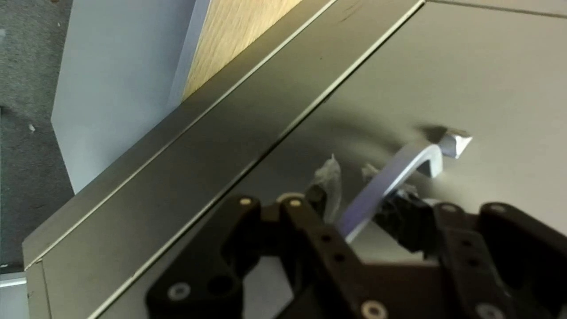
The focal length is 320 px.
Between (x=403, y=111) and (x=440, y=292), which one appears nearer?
(x=440, y=292)

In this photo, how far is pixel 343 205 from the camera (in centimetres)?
18.3

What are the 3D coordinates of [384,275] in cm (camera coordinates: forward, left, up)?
(8.5, -2.6, -3.0)

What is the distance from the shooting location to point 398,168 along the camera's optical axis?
0.150m

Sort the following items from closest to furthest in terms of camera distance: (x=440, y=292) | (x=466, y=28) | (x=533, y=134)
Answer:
(x=440, y=292)
(x=533, y=134)
(x=466, y=28)

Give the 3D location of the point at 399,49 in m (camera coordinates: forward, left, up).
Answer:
(0.246, -0.087, 0.084)

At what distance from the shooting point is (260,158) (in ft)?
0.760

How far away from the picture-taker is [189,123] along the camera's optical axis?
0.288 m

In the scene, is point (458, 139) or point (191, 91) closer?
point (458, 139)

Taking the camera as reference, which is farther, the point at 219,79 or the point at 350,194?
the point at 219,79

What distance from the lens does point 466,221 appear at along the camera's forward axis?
114 mm

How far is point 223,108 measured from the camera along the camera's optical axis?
28.4 centimetres

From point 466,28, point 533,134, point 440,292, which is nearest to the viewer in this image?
point 440,292

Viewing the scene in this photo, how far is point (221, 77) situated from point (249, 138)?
103 mm

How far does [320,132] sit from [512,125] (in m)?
0.111

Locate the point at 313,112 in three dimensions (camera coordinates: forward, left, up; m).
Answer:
(0.241, -0.021, 0.035)

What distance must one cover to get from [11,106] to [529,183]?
1247 millimetres

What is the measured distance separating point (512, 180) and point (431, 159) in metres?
0.040

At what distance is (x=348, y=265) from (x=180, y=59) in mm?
302

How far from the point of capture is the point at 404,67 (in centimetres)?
23.2

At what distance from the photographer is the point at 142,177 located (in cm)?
26.4

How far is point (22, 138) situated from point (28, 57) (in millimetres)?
256

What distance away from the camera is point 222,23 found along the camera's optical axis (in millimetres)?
315
